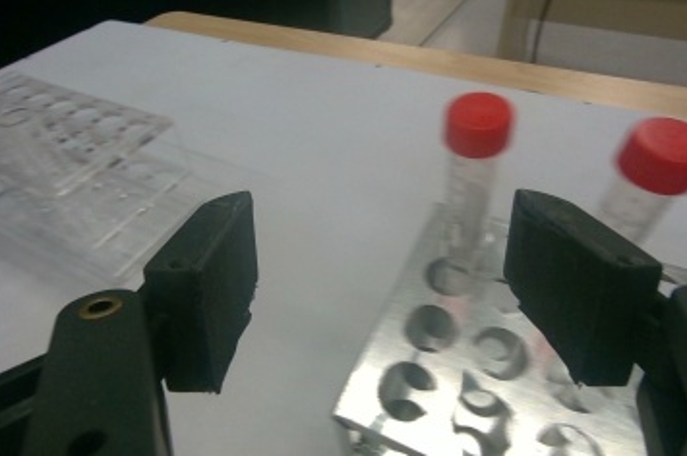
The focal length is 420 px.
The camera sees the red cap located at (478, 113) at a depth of 5.0 in.
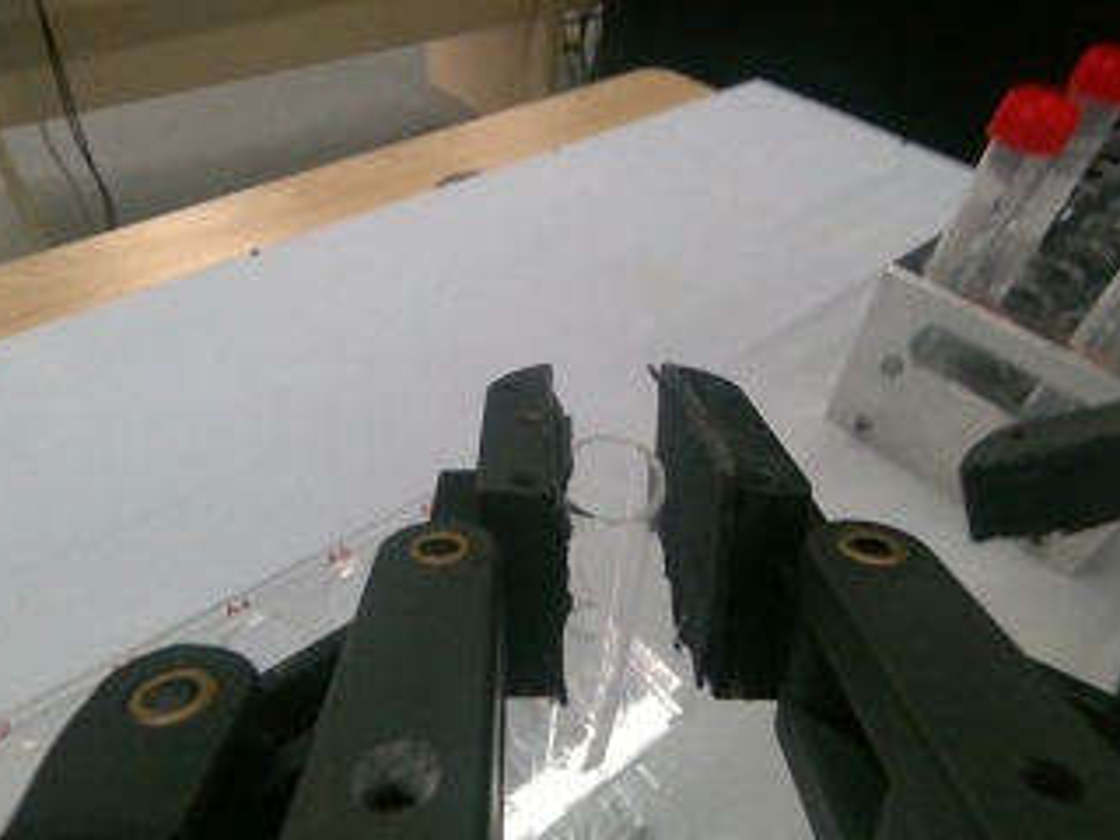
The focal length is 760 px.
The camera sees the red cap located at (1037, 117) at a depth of 8.4 in.
